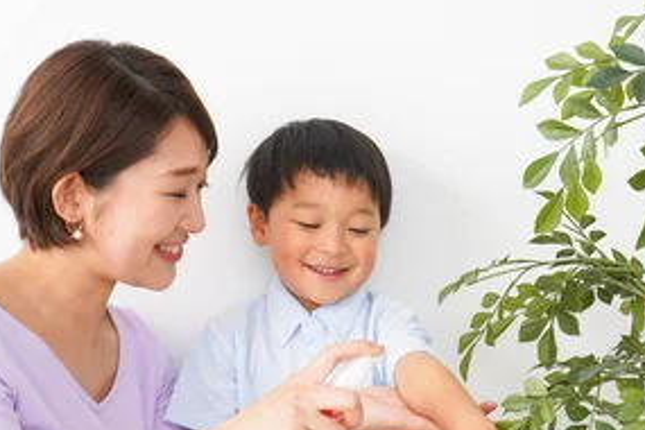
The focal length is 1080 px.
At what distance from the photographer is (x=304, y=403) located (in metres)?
1.13

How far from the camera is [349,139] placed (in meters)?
1.51

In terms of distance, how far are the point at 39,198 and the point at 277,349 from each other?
41 centimetres

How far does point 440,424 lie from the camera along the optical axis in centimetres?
132

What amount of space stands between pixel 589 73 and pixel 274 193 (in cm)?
46

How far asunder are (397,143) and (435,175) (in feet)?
0.26

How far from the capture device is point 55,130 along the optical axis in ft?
4.17

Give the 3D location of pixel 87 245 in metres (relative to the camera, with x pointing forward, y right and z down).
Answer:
(1.33, -0.28, 0.04)

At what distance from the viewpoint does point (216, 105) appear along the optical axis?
1.60 meters

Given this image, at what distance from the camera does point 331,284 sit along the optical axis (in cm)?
150

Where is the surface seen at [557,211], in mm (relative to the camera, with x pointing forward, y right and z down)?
(1284, 282, -4)

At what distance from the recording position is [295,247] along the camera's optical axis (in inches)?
58.8

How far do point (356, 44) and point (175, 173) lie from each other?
17.8 inches

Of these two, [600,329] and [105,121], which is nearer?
[105,121]

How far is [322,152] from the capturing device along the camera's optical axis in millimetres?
1482

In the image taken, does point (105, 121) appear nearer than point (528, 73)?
Yes

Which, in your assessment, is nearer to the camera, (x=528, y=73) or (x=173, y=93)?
(x=173, y=93)

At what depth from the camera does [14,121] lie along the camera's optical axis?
1.31 meters

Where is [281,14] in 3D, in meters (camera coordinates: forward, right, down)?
(1.62, -0.06, -0.29)

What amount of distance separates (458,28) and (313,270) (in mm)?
464

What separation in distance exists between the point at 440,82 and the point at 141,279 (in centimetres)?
59
